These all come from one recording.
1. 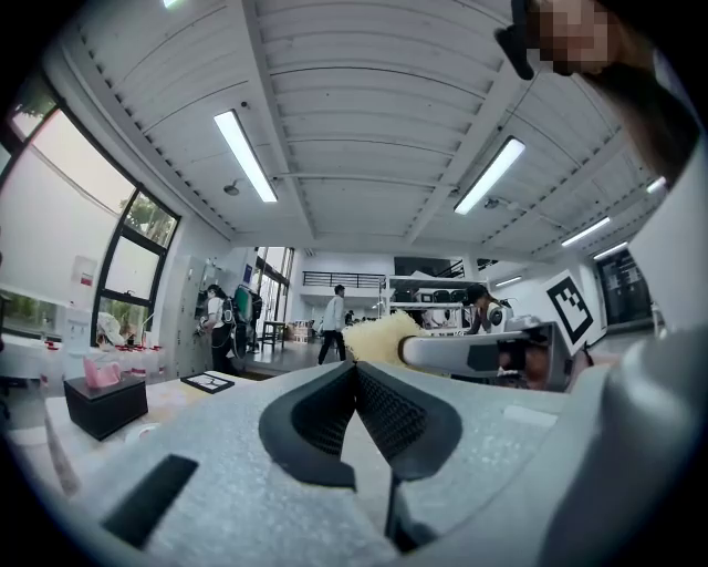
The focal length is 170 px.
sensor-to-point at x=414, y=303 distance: 267 cm
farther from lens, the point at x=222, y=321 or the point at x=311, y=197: the point at x=311, y=197
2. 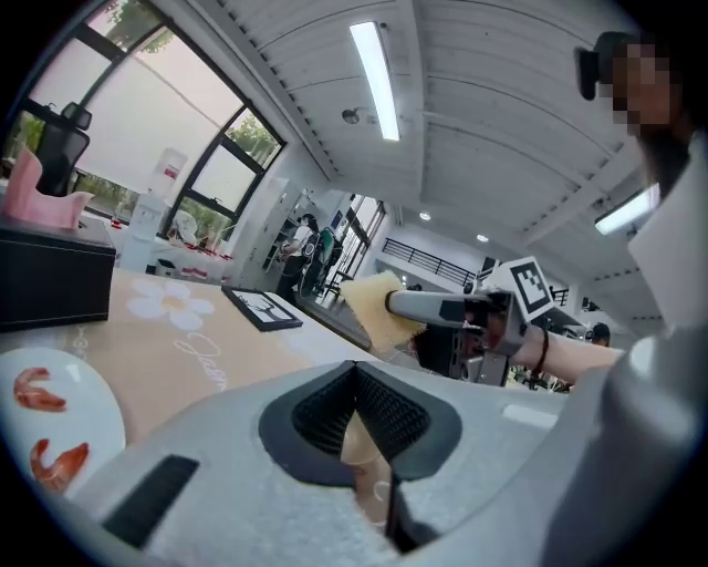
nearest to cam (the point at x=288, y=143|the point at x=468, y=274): the point at x=288, y=143
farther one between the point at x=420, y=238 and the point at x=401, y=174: the point at x=420, y=238
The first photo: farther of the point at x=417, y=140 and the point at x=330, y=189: the point at x=330, y=189
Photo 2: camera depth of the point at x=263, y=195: 224 cm
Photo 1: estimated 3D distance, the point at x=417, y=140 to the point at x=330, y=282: 463 cm
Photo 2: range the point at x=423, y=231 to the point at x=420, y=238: 24 cm
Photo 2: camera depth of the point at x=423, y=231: 501 cm
